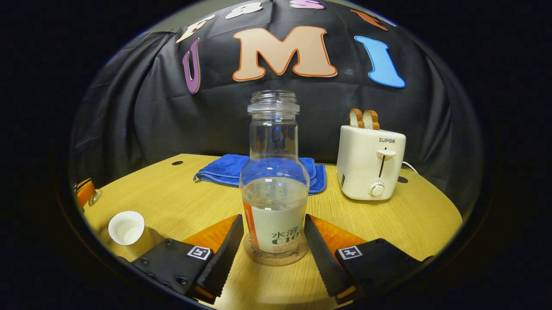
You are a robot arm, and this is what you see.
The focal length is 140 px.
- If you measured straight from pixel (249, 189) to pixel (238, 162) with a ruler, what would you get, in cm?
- 38.3 cm
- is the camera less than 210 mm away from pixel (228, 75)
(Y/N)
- N
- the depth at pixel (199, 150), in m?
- 0.601 m
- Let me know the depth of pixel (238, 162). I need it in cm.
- 46.3 cm
